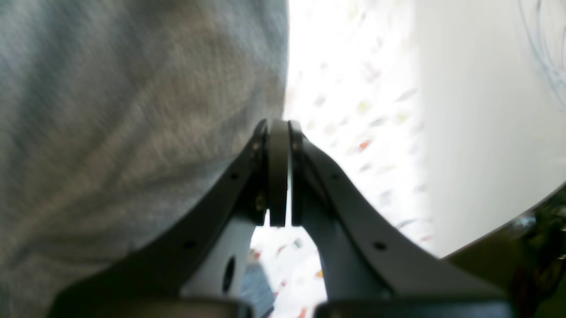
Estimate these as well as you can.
[request] Tell me the distance from the viewpoint to the point at [85, 40]. Answer in centimeters. Number only.
[reply] 13.7
[request] Next: the t-shirt at [132, 132] or the point at [278, 191], which is closer to the camera?
[reply] point at [278, 191]
[request] quick q: the point at [74, 171] under 10 centimeters from the cam? Write 1 for yes and 0 for no.
[reply] 0
